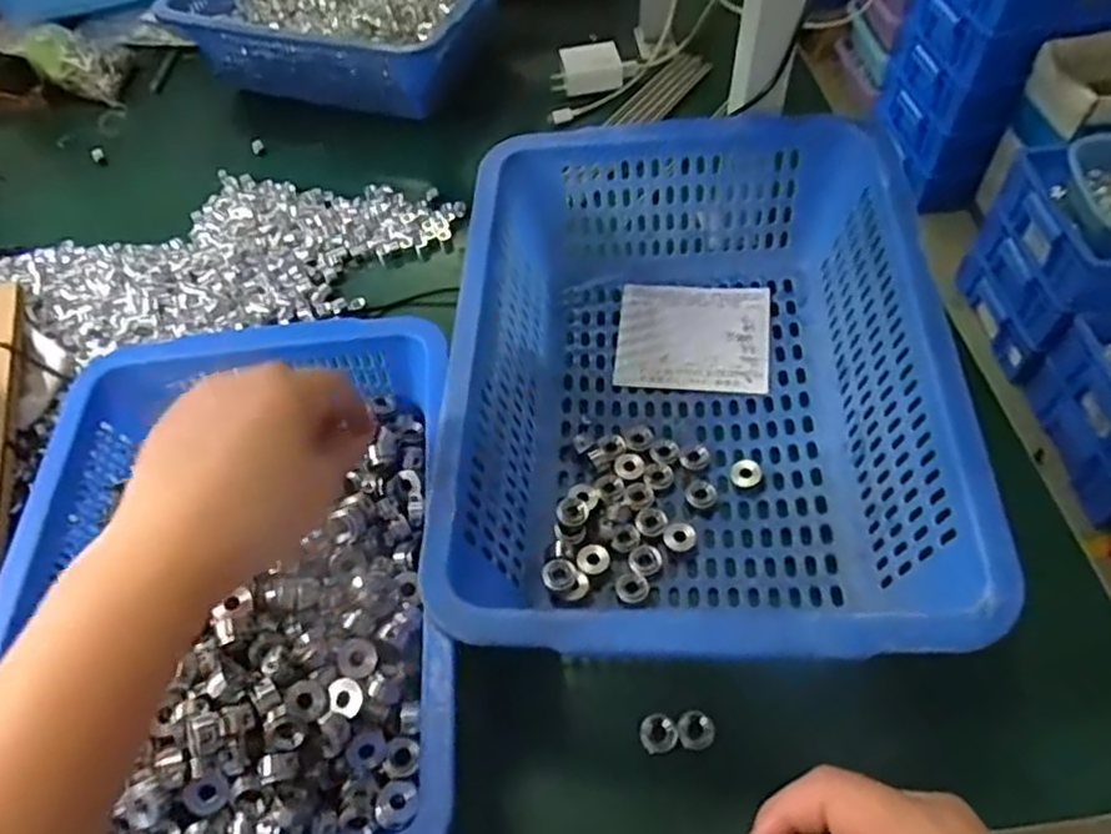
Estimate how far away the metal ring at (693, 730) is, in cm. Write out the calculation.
Edges: (696, 709), (696, 751)
Actual size ≈ 2.3 cm
Size in pixels = 751 - 709 = 42 px
Focal length ≈ 740 px
Distance from the camera = focal length * actual size / size in pixels = 740 * 2.3 / 42 = 40.5 cm
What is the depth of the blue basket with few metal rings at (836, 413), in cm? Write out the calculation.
Edges: (422, 572), (1024, 572)
Actual size ≈ 37.7 cm
Size in pixels = 1024 - 422 = 602 px
Distance from the camera = focal length * actual size / size in pixels = 740 * 37.7 / 602 = 46.3 cm
